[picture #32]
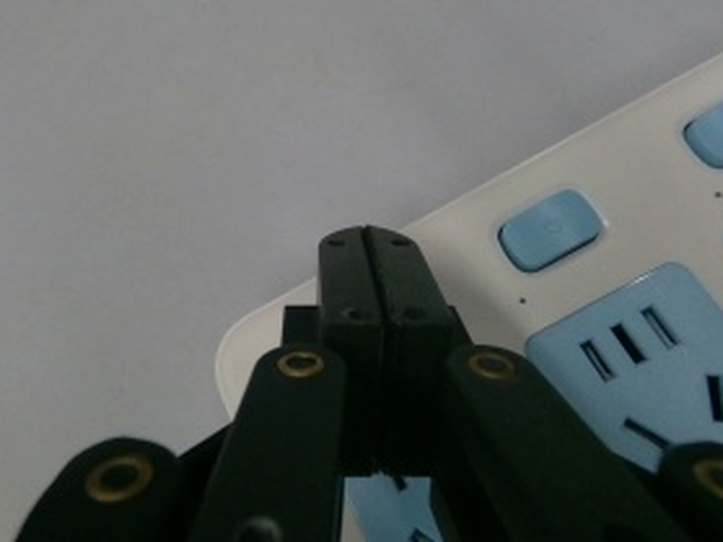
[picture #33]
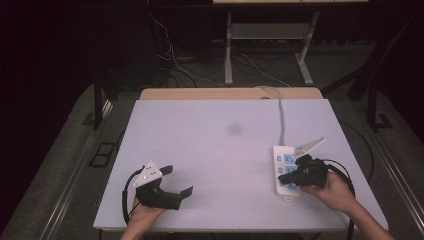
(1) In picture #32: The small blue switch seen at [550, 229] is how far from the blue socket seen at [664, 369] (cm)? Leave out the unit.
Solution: 3.1
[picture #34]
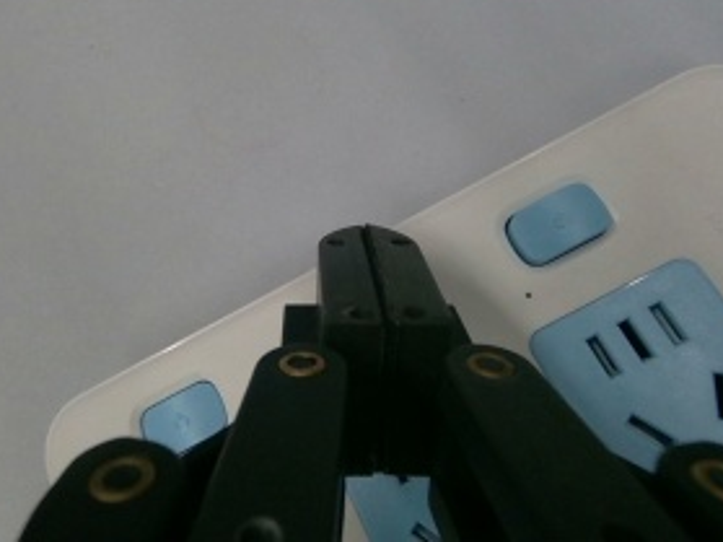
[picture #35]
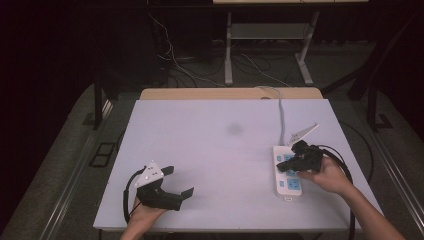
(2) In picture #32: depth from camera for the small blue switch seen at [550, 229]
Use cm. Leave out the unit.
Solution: 11.0
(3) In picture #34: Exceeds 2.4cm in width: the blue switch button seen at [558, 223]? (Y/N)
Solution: N
